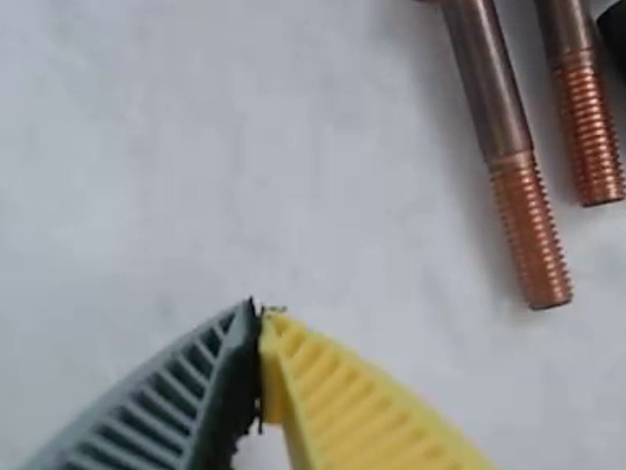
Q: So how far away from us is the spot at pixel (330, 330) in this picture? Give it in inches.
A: 6
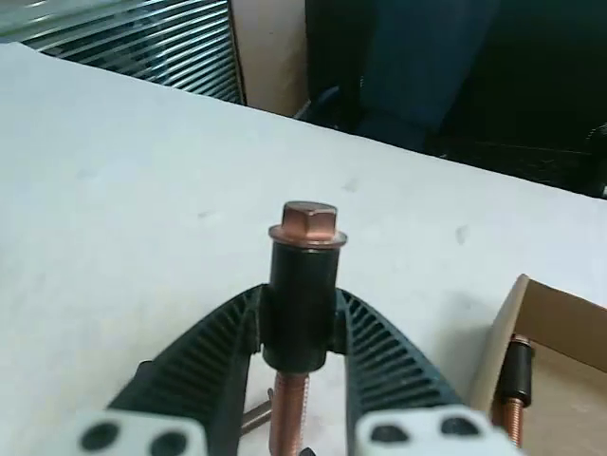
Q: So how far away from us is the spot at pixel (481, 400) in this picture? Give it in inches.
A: 9
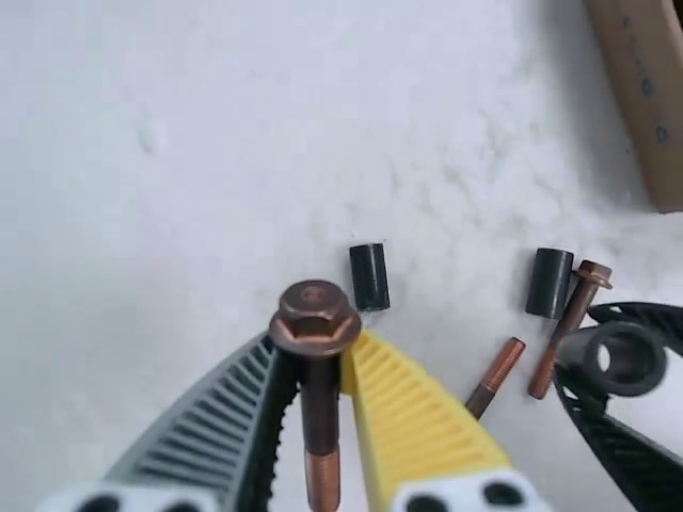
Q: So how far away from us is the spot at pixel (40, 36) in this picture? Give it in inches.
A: 11
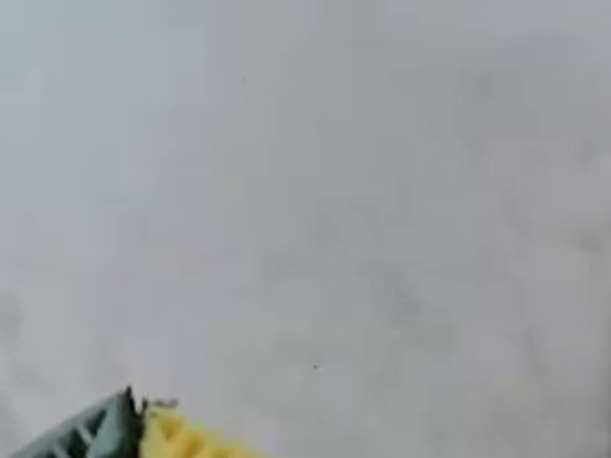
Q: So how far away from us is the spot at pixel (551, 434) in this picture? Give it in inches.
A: 8
